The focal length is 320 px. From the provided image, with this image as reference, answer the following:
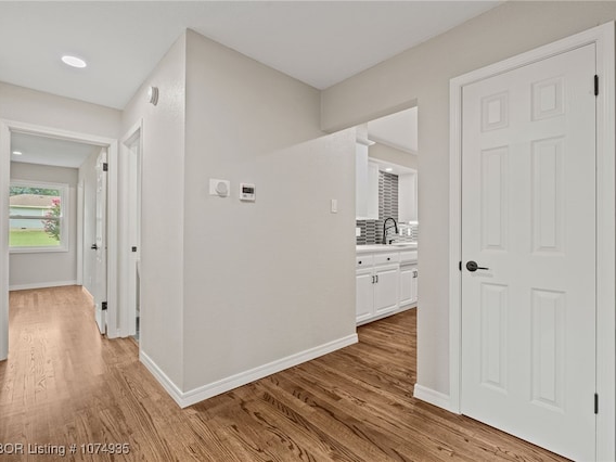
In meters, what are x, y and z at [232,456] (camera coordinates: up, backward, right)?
(-1.16, -1.67, -0.39)

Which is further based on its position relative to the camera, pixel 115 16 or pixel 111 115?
pixel 111 115

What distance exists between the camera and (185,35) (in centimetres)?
217

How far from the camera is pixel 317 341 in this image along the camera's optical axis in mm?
3039

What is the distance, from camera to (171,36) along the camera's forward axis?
2246 millimetres

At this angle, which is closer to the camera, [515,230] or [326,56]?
[515,230]

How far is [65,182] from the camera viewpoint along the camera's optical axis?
6.61 m

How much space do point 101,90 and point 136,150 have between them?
0.64 m

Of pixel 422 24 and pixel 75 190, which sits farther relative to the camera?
pixel 75 190

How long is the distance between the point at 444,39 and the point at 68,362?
3907 millimetres

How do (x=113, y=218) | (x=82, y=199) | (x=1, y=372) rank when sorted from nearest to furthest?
(x=1, y=372) → (x=113, y=218) → (x=82, y=199)

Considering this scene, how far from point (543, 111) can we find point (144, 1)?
2.34 metres

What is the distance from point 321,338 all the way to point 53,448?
2.02 meters

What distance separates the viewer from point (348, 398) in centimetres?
224

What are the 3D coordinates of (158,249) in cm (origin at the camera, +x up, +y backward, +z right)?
(-15, -254, -117)

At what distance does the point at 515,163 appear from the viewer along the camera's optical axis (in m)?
1.81

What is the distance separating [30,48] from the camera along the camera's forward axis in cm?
238

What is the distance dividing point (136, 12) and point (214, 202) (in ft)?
4.11

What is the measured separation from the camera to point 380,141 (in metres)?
5.04

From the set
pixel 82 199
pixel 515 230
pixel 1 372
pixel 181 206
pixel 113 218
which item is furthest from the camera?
pixel 82 199

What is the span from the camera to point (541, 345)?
1735 millimetres

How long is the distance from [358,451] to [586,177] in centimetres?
181

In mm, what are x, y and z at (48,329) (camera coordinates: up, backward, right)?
(-1131, -3715, -2993)
